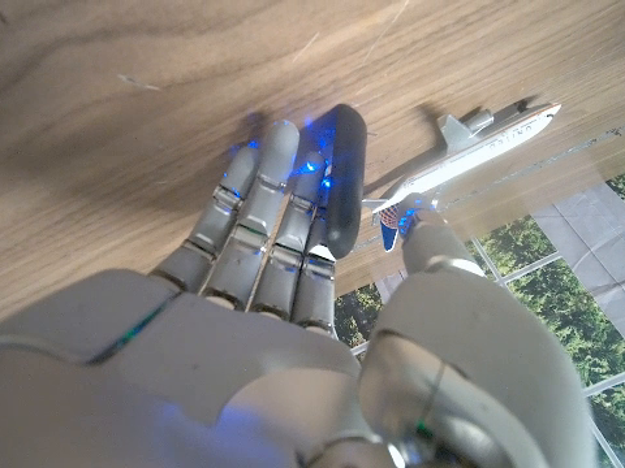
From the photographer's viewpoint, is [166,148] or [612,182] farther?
[612,182]

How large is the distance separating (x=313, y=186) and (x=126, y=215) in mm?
103

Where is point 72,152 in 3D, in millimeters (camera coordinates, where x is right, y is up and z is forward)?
(-93, 29, 115)

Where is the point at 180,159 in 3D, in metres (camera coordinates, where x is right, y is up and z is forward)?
(-0.061, 0.032, 0.137)

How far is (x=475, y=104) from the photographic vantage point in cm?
18.4

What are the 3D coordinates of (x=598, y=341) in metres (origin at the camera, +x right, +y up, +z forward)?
(0.470, -0.164, 0.470)

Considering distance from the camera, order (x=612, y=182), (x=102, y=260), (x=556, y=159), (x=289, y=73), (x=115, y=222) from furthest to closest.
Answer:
(x=612, y=182), (x=556, y=159), (x=102, y=260), (x=115, y=222), (x=289, y=73)

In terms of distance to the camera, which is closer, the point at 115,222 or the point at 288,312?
the point at 288,312

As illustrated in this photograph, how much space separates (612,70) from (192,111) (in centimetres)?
28.4

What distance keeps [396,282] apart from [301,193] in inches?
19.03

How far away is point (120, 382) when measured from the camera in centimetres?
5.2

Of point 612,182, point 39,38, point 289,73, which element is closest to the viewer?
point 39,38

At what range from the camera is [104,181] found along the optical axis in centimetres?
13.3

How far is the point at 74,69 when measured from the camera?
0.304 feet

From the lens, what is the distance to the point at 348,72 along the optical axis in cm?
13.0

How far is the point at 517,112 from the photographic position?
0.203 m

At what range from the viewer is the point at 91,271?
0.620 feet

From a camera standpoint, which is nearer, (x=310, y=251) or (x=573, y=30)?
(x=310, y=251)

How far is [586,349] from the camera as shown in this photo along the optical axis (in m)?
0.470

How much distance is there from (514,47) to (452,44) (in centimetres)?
4.5

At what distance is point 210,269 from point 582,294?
0.641m

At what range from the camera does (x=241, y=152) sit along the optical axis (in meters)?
0.130

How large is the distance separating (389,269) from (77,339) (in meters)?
0.503
